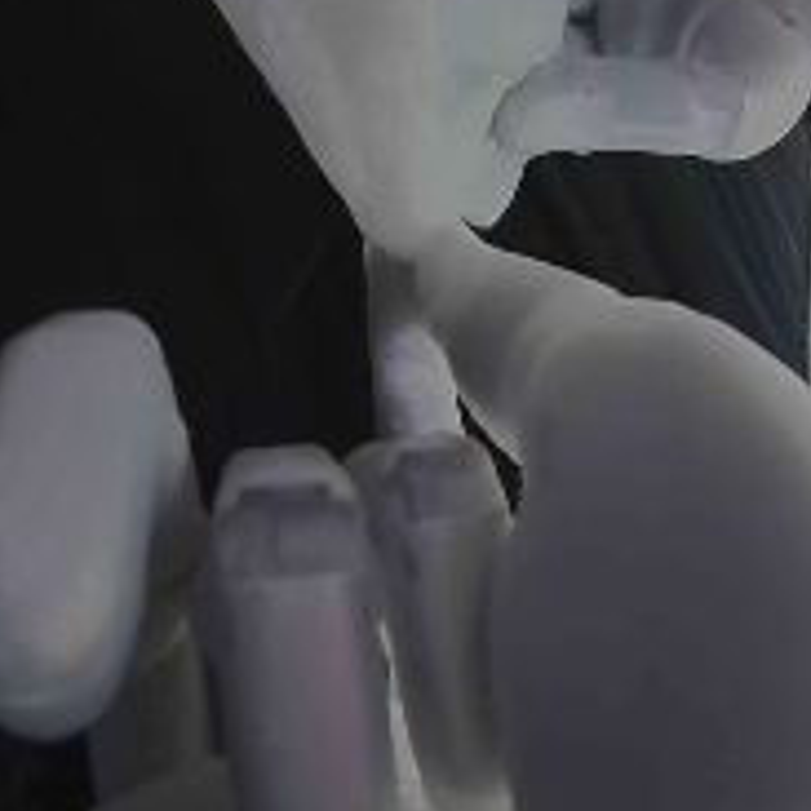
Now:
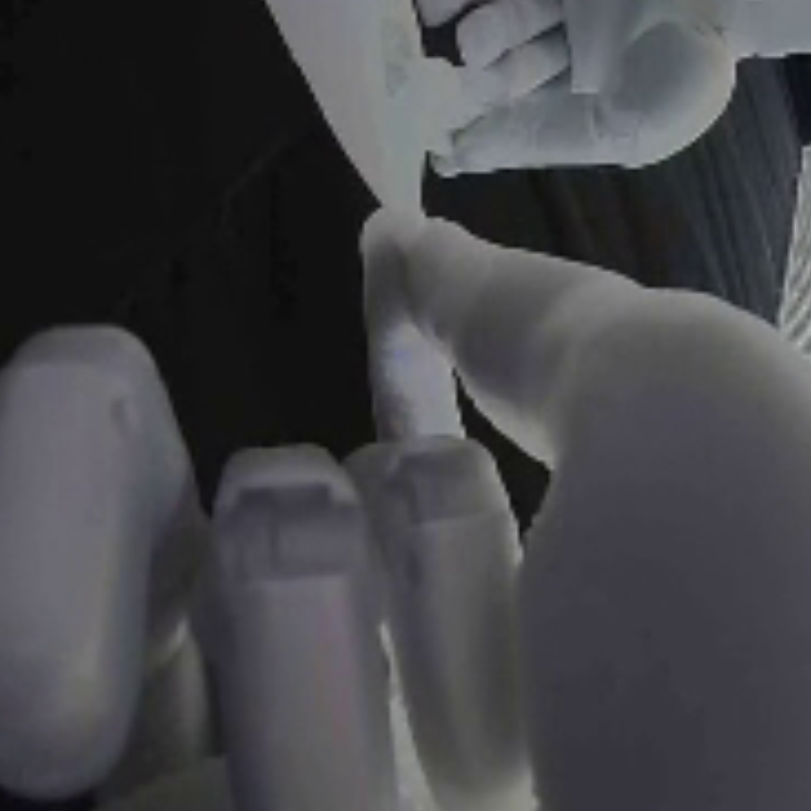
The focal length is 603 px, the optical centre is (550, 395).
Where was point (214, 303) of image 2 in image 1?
[267, 428]
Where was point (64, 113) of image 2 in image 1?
[97, 274]
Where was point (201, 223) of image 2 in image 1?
[244, 354]
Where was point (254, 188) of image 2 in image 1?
[290, 307]
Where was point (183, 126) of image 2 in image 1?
[214, 262]
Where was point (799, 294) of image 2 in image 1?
out of view
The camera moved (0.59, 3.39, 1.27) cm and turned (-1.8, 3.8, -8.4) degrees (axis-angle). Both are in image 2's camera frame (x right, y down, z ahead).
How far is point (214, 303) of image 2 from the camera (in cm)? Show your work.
In image 1: (267, 428)
Lens distortion: too large to triangulate
Estimated depth ≈ 49.5 cm
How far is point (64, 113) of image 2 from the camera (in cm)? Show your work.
In image 1: (97, 274)
Lens distortion: too large to triangulate
Estimated depth ≈ 37.9 cm
